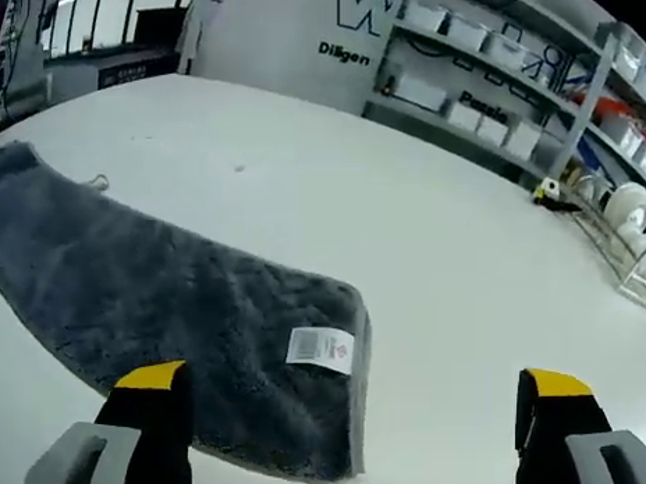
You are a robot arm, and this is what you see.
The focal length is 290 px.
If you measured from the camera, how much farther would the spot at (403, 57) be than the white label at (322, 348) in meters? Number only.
1.84
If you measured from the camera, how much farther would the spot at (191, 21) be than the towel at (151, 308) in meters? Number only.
1.56
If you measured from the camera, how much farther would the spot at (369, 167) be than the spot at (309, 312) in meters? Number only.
0.31
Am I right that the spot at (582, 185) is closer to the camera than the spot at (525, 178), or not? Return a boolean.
true
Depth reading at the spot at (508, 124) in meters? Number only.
1.96
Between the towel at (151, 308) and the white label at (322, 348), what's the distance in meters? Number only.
0.13
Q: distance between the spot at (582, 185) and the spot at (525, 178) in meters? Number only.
0.57
